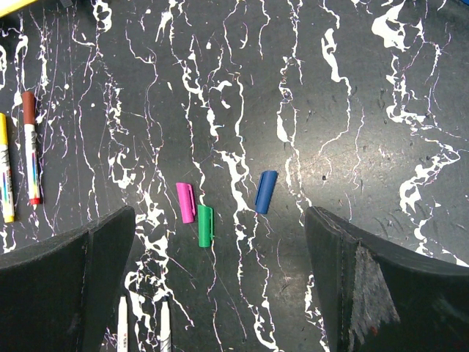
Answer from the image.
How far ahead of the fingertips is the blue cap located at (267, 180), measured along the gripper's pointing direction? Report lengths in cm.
About 8.7 cm.
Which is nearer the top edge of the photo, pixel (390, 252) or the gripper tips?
The gripper tips are closer to the top edge than pixel (390, 252).
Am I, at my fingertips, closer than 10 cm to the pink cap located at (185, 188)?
Nope
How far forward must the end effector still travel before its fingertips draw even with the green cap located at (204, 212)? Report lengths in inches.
The green cap located at (204, 212): 2.9 in.
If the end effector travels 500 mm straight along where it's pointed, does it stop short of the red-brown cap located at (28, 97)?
Nope
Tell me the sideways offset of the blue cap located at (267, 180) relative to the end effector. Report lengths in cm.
It's 4.0 cm to the right.
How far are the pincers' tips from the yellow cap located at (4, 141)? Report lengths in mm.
Approximately 368 mm.
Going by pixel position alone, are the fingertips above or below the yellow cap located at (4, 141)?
The fingertips appear below the yellow cap located at (4, 141) in the shot.
